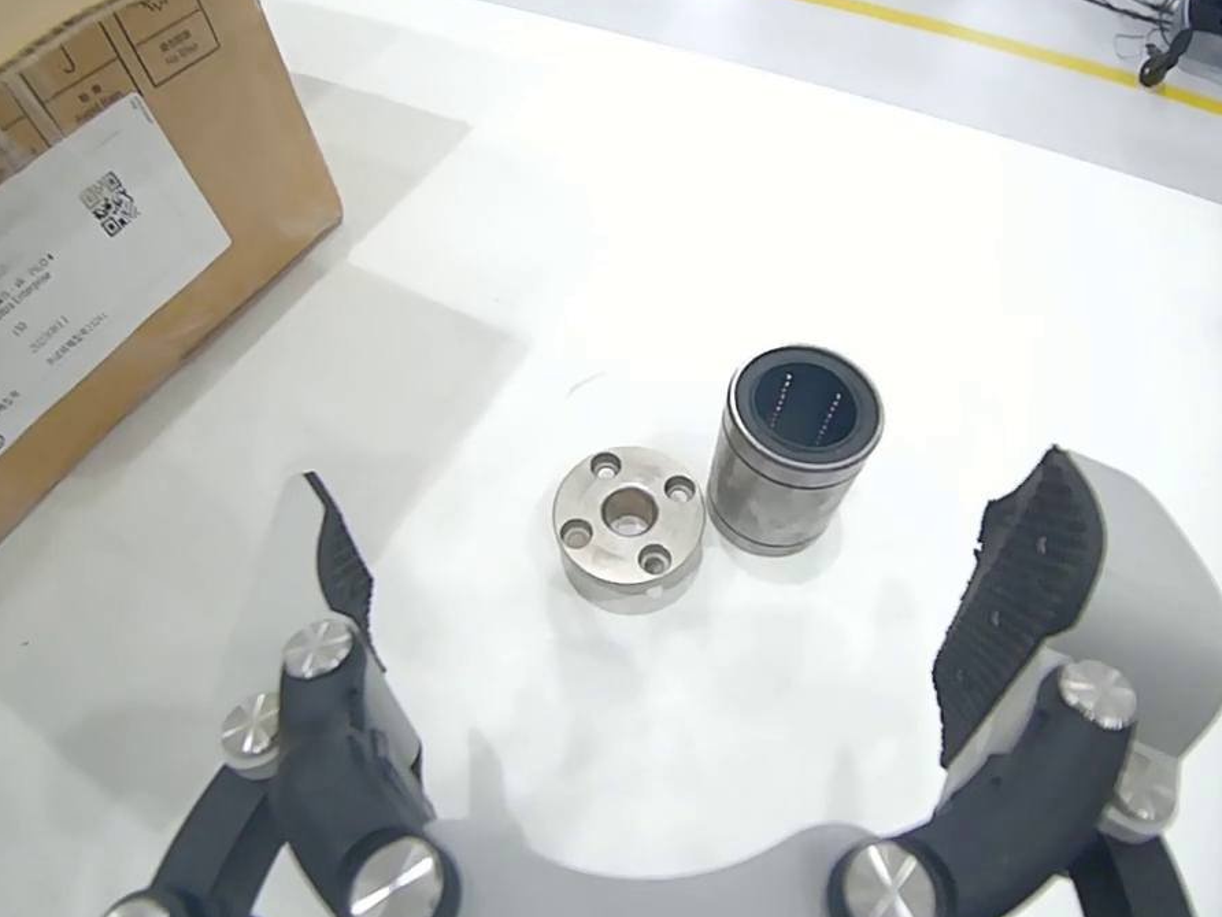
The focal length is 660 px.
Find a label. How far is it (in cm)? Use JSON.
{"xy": [28, 291], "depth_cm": 22.4}
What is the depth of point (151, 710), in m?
0.22
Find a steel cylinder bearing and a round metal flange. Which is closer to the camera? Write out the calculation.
Steel cylinder bearing: pixel (792, 462), depth ≈ 20.1 cm
Round metal flange: pixel (626, 543), depth ≈ 23.3 cm
Depths: 20.1 < 23.3
Closer: steel cylinder bearing
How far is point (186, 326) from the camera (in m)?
0.29
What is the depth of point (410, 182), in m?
0.37
